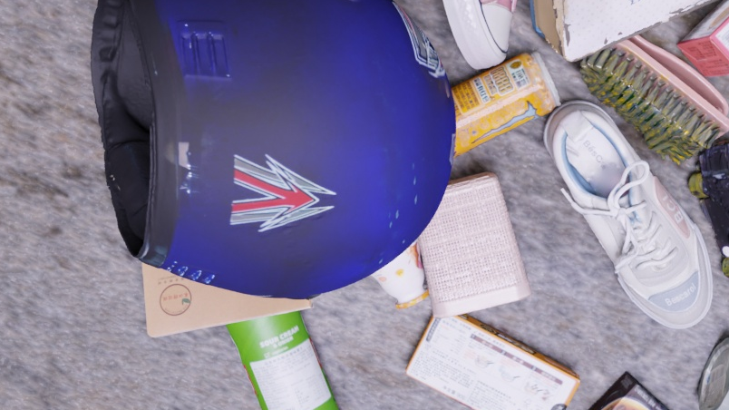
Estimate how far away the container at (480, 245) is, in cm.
75.4
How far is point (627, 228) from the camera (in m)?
0.703
